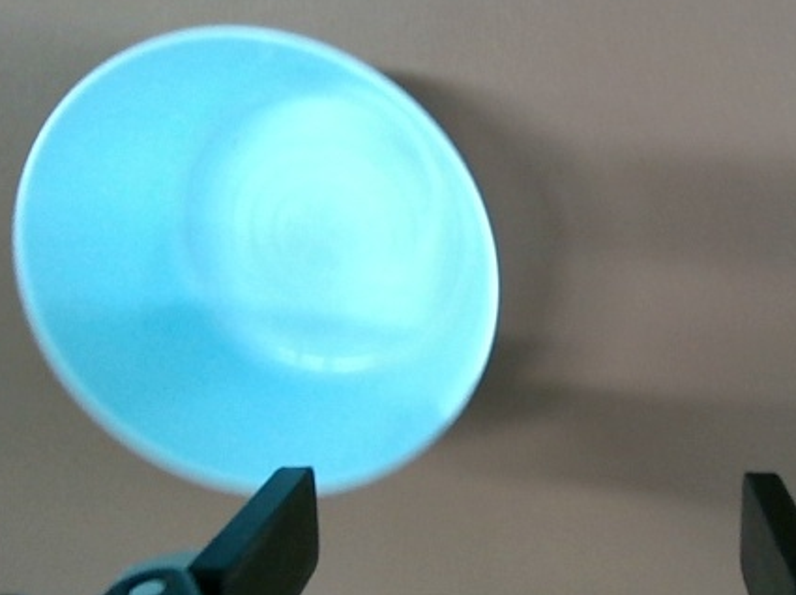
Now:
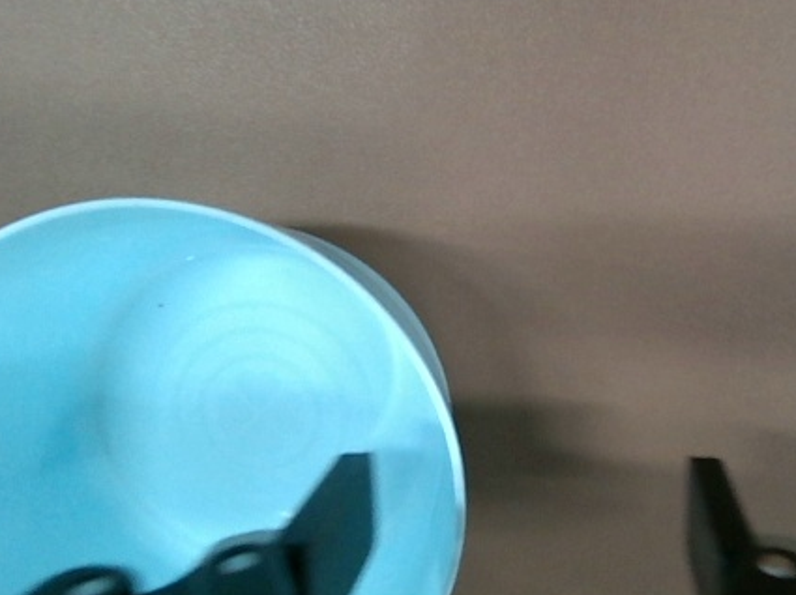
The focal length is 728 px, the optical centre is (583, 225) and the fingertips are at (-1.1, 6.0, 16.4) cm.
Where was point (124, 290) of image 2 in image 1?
[207, 125]
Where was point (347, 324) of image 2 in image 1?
[401, 160]
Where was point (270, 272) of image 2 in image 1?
[335, 109]
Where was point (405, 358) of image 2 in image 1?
[448, 193]
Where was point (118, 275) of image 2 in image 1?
[206, 108]
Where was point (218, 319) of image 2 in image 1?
[287, 152]
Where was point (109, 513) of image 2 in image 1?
[204, 326]
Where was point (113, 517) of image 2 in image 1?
[207, 329]
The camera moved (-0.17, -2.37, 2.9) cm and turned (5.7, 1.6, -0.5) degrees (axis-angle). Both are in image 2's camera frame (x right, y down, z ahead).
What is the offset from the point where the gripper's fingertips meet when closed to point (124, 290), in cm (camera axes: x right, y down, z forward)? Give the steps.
Same point in image 1: (207, 125)
Lens distortion: small
Corrected for the turn = (207, 125) rotated by (-5.7, -1.6, 0.5) degrees = (185, 194)
Shift in y = 194 - 290 = -96 px
Pixels from centre = 194 - 225 = -31 px
Depth = (focal length * move down - pixels from centre * move ahead) / shift = (728 * (-2.37) - (-31) * 2.9) / (-96) = (-1725.36 - (-89.9)) / (-96) = -1635.46 / (-96) = 17.0 cm
Right of the camera = (x - centre x) * depth / focal length = (124 - 583) * 17.0 / 728 = -10.7 cm
Down from the camera = (y - centre y) * depth / focal length = (290 - 225) * 17.0 / 728 = 1.5 cm
Offset = (right, down, depth) - fingertips = (-10.7, 1.5, 17.0) - (-1.1, 6.0, 16.4) = (-9.6, -4.5, 0.6) cm
Between the fingers? no
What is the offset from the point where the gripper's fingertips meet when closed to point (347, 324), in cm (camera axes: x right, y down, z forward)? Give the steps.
Same point in image 1: (401, 160)
Lens distortion: small
Corrected for the turn = (401, 160) rotated by (-5.7, -1.6, 0.5) degrees = (380, 231)
Shift in y = 231 - 324 = -93 px
Pixels from centre = 231 - 225 = 6 px
Depth = (focal length * move down - pixels from centre * move ahead) / shift = (728 * (-2.37) - 6 * 2.9) / (-93) = (-1725.36 - 17.4) / (-93) = -1742.76 / (-93) = 18.7 cm
Right of the camera = (x - centre x) * depth / focal length = (347 - 583) * 18.7 / 728 = -6.1 cm
Down from the camera = (y - centre y) * depth / focal length = (324 - 225) * 18.7 / 728 = 2.5 cm
Offset = (right, down, depth) - fingertips = (-6.1, 2.5, 18.7) - (-1.1, 6.0, 16.4) = (-5.0, -3.5, 2.3) cm
Between the fingers? no
